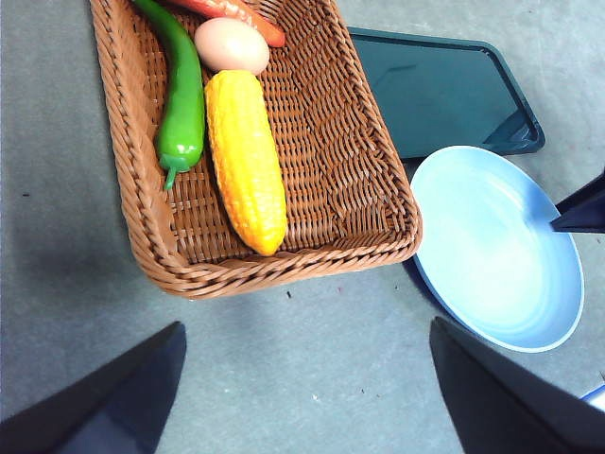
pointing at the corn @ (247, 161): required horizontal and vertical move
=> left: 42 mm, up: 13 mm
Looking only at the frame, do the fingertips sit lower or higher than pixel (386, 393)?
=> higher
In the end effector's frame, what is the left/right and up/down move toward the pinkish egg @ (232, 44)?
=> left: 61 mm, up: 87 mm
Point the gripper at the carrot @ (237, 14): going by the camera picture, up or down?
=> up
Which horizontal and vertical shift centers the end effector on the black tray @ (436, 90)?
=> right: 143 mm, up: 46 mm
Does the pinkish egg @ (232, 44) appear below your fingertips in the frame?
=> no
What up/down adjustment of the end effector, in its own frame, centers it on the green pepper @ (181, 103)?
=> up: 47 mm
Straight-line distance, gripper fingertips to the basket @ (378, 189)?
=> 220 mm
